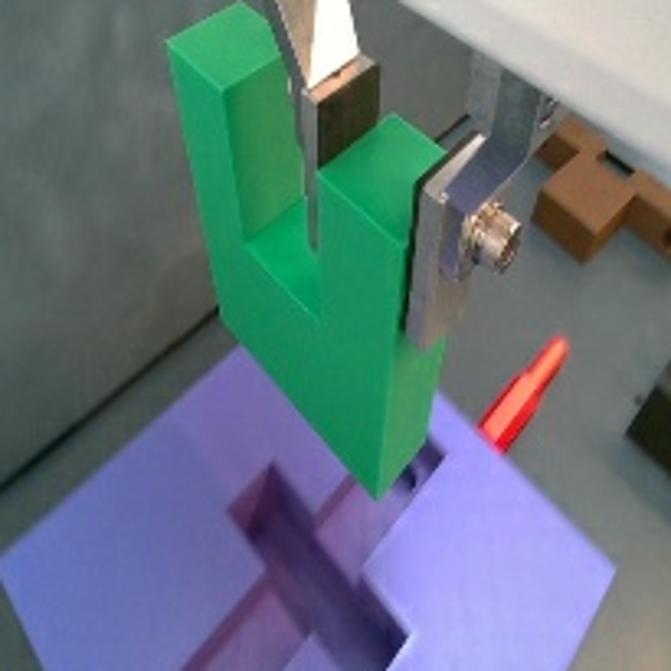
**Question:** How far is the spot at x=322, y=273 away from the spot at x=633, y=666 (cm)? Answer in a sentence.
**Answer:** In the real scene, the spot at x=322, y=273 and the spot at x=633, y=666 are separated by 27.5 cm, point to point.

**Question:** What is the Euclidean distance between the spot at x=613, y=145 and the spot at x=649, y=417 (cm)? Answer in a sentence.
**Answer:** The 3D distance between the spot at x=613, y=145 and the spot at x=649, y=417 comes to 28.1 cm.

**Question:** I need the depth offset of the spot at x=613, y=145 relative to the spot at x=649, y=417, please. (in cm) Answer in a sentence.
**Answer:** From the viewpoint, the spot at x=613, y=145 is farther than the spot at x=649, y=417 by approximately 19.0 cm.

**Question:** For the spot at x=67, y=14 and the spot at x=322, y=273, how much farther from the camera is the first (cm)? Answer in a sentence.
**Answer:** Measured from the camera, the spot at x=67, y=14 sits behind the spot at x=322, y=273 by 19.2 cm.

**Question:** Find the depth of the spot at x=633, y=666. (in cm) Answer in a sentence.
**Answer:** The camera's distance to the spot at x=633, y=666 comes out to 29.0 cm.

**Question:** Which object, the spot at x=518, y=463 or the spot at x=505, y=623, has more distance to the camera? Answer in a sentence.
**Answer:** Of the spot at x=518, y=463 and the spot at x=505, y=623, the one with the larger depth is the spot at x=518, y=463.

